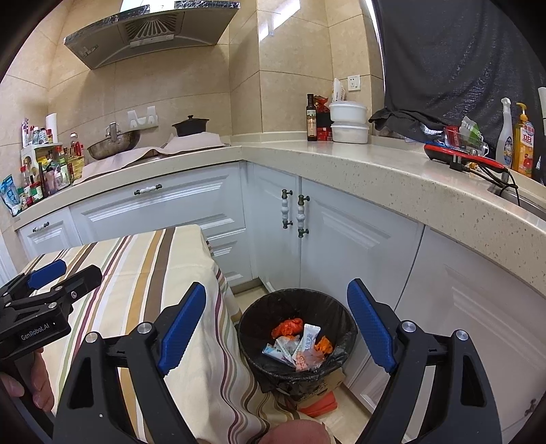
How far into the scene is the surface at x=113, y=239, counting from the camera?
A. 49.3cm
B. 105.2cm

A

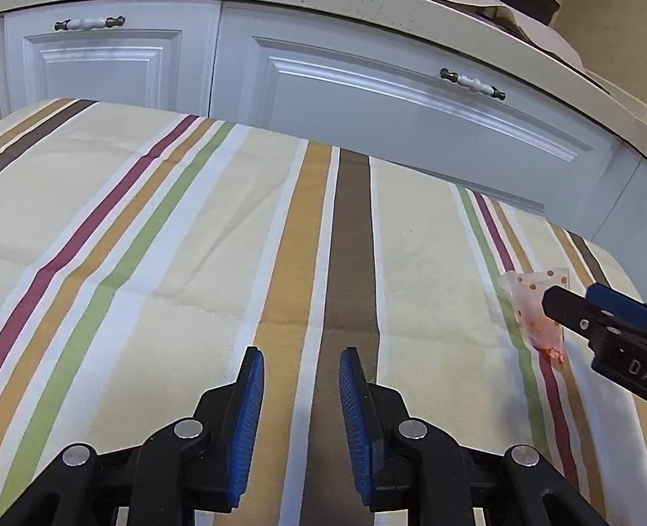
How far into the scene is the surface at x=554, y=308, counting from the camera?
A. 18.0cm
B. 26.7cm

A

